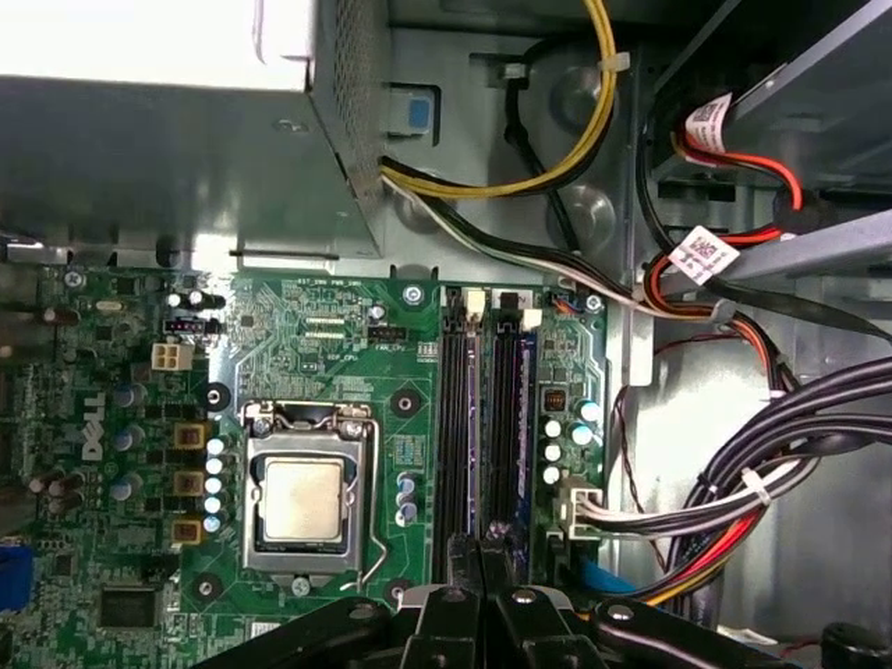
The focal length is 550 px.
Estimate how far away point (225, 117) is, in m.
0.090
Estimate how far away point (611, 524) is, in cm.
18.9
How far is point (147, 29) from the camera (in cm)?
7.8
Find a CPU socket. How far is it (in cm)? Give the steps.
Position in the image: (304, 495)
Edge pixels: (309, 576), (311, 403)
Size in pixels = sqrt((311 - 309)^2 + (576 - 403)^2) = 173 px
Actual size ≈ 6.7 cm
Depth = focal length * actual size / size in pixels = 550 * 6.7 / 173 = 21.3 cm
